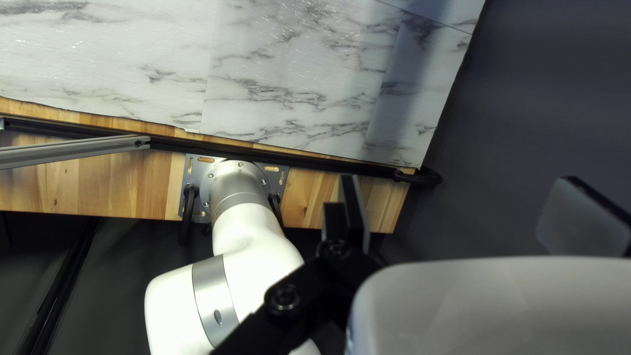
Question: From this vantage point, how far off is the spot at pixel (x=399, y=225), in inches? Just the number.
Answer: 32.3

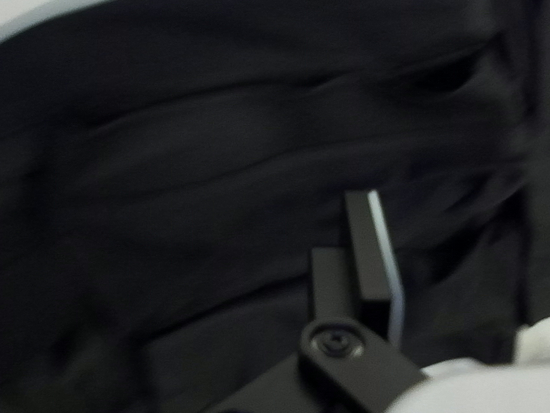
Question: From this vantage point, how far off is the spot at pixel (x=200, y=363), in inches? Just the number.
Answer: 12.4

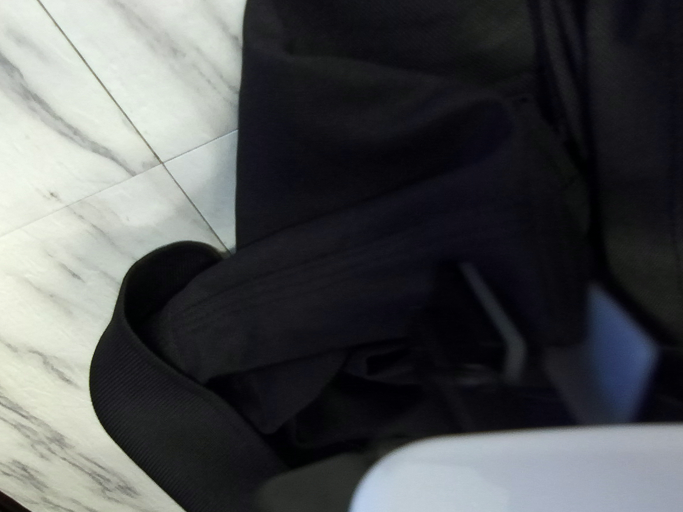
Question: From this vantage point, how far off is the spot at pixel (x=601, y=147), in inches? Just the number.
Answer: 6.9

